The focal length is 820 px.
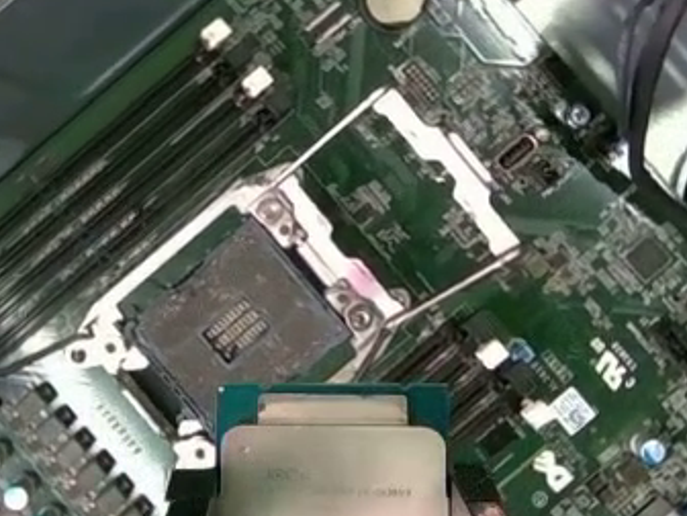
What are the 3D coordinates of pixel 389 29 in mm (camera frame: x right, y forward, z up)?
(16, 271, 77)

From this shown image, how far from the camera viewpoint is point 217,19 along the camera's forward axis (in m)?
0.250

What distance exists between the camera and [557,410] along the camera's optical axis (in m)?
0.285

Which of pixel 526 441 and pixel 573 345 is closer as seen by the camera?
pixel 526 441

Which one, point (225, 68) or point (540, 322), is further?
point (540, 322)

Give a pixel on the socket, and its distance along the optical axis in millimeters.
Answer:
[244, 324], 274 millimeters

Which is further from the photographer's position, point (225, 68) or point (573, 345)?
point (573, 345)

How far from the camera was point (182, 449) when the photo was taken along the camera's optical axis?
274mm

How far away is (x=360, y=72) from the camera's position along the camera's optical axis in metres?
0.272

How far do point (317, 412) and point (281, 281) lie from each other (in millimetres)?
117

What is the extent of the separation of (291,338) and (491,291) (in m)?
0.069

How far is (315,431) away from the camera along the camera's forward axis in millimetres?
157

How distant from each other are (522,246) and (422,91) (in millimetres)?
62

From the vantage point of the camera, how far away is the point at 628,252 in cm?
28.2

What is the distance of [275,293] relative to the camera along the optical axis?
0.898 feet

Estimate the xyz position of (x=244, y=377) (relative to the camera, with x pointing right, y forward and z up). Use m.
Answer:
(-0.034, 0.276, -0.040)

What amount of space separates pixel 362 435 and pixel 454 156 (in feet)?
0.462

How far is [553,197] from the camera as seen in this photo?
0.917 feet
